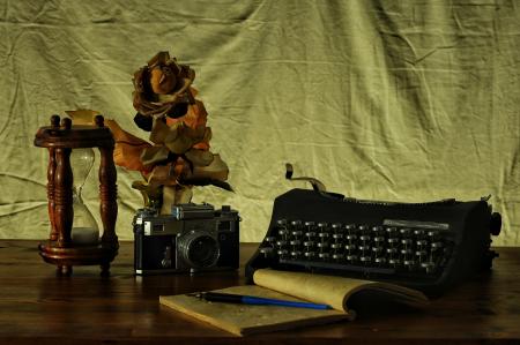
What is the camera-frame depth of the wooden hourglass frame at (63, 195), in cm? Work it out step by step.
Edges: (58, 115), (66, 275)
Actual size across the view ≈ 19.6 cm
Size in pixels = √((66 - 58)² + (275 - 115)²) = 160 px
Focal length ≈ 1310 px
Depth = focal length × actual size / size in pixels = 1310 × 19.6 / 160 = 160.5 cm
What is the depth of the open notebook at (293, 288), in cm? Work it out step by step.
Edges: (159, 297), (428, 303)
Actual size across the view ≈ 28.9 cm
Size in pixels = √((428 - 159)² + (303 - 297)²) = 269 px
Depth = focal length × actual size / size in pixels = 1310 × 28.9 / 269 = 140.7 cm
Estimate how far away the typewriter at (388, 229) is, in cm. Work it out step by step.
Edges: (270, 218), (496, 255)
Actual size across the view ≈ 27.5 cm
Size in pixels = √((496 - 270)² + (255 - 218)²) = 229 px
Depth = focal length × actual size / size in pixels = 1310 × 27.5 / 229 = 157.3 cm
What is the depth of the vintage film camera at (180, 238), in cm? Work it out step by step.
Edges: (133, 241), (239, 237)
Actual size across the view ≈ 13.1 cm
Size in pixels = √((239 - 133)² + (241 - 237)²) = 106 px
Depth = focal length × actual size / size in pixels = 1310 × 13.1 / 106 = 161.9 cm
